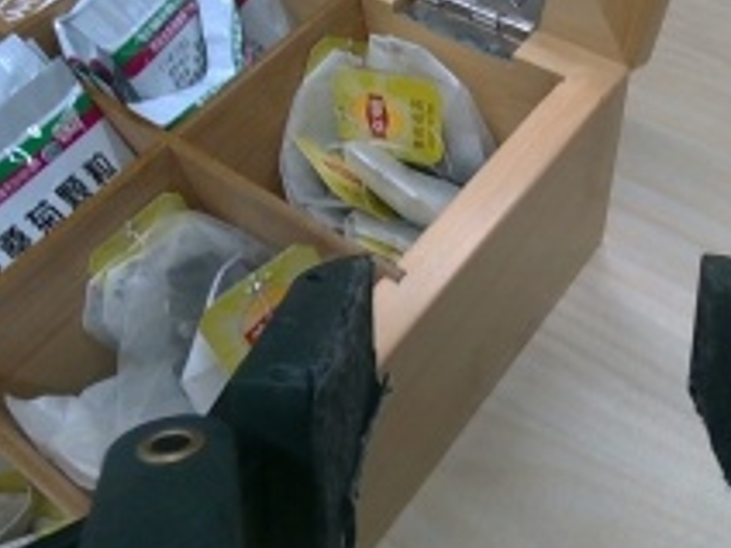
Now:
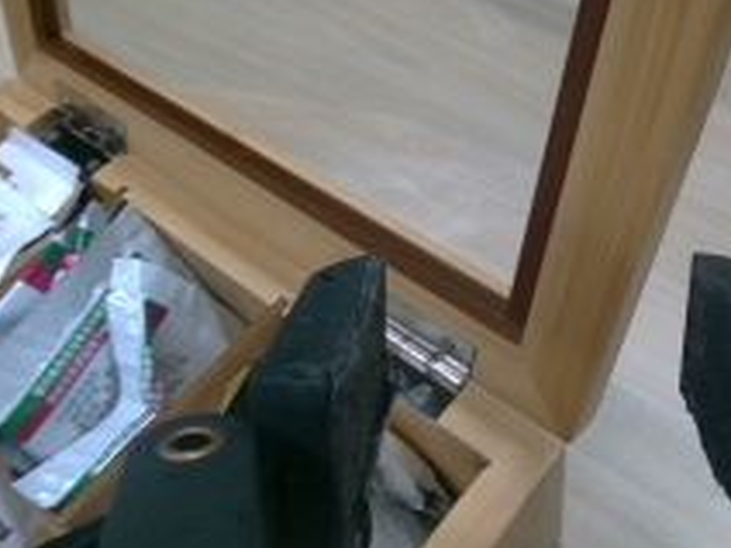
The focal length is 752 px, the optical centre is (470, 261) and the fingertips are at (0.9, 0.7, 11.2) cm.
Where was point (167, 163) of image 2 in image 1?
out of view
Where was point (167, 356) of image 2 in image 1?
[249, 40]
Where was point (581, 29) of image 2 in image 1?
out of view
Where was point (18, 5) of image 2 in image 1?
out of view
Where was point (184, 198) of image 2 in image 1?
out of view
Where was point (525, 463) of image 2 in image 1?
[593, 81]
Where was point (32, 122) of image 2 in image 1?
out of view
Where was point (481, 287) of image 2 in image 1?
out of view
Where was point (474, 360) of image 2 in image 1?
[542, 6]
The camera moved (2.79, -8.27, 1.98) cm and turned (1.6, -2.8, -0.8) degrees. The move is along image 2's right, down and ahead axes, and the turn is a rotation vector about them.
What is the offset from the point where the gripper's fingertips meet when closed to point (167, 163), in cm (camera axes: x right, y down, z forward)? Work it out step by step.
Same point in image 1: out of view, so can't triangulate
Depth ~ 21.8 cm
Right of the camera = (x - centre x) * depth / focal length = (167 - 470) * 21.8 / 752 = -8.8 cm
Down from the camera = (y - centre y) * depth / focal length = (163 - 261) * 21.8 / 752 = -2.8 cm
Offset = (right, down, depth) - fingertips = (-8.8, -2.8, 21.8) - (0.9, 0.7, 11.2) = (-9.7, -3.5, 10.6) cm
Would the fingertips close on that exact spot? no
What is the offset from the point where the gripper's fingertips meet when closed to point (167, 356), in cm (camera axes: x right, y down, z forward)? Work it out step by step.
Same point in image 1: (249, 40)
Lens distortion: small
Corrected for the turn = (249, 40) rotated by (-1.6, 2.8, 0.8) degrees = (293, 63)
Shift in y = 63 - 356 = -293 px
Pixels from centre = 63 - 261 = -198 px
Depth = (focal length * move down - pixels from centre * move ahead) / shift = (752 * (-8.27) - (-198) * 1.98) / (-293) = (-6219.04 - (-392.04)) / (-293) = -5827 / (-293) = 19.9 cm
Right of the camera = (x - centre x) * depth / focal length = (167 - 470) * 19.9 / 752 = -8.0 cm
Down from the camera = (y - centre y) * depth / focal length = (356 - 261) * 19.9 / 752 = 2.5 cm
Offset = (right, down, depth) - fingertips = (-8.0, 2.5, 19.9) - (0.9, 0.7, 11.2) = (-8.9, 1.8, 8.7) cm
Would the fingertips close on that exact spot? no
